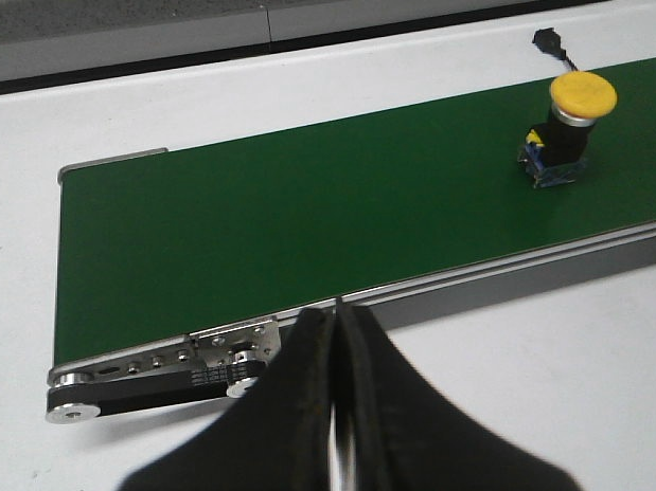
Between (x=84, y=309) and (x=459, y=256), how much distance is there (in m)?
0.235

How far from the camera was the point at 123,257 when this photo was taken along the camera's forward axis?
34.0 centimetres

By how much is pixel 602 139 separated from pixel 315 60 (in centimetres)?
29.6

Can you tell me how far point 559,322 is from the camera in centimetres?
38.2

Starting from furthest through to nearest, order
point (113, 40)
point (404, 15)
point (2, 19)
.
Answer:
point (404, 15) → point (113, 40) → point (2, 19)

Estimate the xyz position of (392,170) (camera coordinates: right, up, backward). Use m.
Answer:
(0.047, 0.054, -0.376)

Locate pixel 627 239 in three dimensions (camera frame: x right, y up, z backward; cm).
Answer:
(20.2, 0.4, -35.2)

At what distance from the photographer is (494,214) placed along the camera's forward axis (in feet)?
1.154

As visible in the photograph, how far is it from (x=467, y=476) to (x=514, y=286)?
36.1 cm

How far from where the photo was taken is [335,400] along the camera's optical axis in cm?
11.1

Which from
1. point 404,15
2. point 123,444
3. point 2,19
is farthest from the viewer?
point 404,15

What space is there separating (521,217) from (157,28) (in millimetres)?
388

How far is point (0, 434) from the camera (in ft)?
1.147

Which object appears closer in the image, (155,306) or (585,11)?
(155,306)

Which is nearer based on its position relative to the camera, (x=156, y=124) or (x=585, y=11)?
(x=156, y=124)

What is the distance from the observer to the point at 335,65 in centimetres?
54.3

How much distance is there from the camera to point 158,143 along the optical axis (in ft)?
1.593

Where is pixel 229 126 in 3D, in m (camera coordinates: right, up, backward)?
(-0.095, 0.115, -0.497)

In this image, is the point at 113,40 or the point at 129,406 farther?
the point at 113,40

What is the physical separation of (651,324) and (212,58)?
47.0cm

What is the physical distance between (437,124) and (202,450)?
1.209 feet

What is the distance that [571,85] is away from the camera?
30.8 cm

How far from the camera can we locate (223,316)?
316mm
